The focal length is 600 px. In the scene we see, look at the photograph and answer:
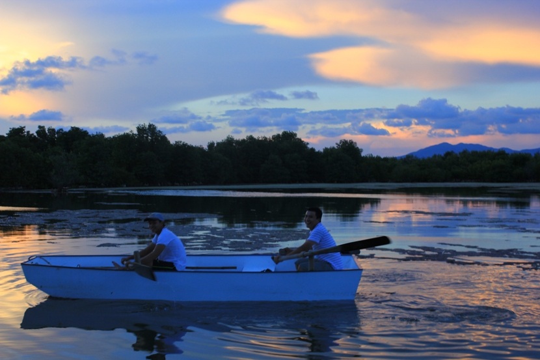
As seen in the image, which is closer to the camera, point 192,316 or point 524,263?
point 192,316

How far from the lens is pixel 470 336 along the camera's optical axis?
28.9 feet

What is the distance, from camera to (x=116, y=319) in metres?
10.1

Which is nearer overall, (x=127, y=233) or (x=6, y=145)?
(x=127, y=233)

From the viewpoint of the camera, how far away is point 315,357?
7.98 metres

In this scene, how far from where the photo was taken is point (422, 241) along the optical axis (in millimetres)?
19453

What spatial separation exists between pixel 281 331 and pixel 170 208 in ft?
93.2

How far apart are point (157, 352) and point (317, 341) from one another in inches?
90.3

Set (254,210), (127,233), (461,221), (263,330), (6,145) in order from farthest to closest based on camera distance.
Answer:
(6,145) → (254,210) → (461,221) → (127,233) → (263,330)

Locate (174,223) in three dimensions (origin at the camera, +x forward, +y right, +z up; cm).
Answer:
(2612, -417, -190)

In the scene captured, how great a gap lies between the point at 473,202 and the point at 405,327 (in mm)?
35416

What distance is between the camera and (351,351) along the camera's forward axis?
821cm

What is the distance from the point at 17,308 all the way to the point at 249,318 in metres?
4.14

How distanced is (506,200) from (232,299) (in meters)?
39.8

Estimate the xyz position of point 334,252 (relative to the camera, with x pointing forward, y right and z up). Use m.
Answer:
(11.30, 1.22, -1.37)

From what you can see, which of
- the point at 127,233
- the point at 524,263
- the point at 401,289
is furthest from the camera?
the point at 127,233

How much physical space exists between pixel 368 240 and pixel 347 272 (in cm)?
95

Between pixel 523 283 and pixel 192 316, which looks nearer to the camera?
pixel 192 316

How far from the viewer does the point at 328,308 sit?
10641 mm

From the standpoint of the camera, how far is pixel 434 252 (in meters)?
16.8

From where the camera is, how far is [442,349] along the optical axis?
8250 mm

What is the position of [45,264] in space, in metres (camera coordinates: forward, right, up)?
(11.49, -4.29, -1.62)

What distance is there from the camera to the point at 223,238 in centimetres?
2019
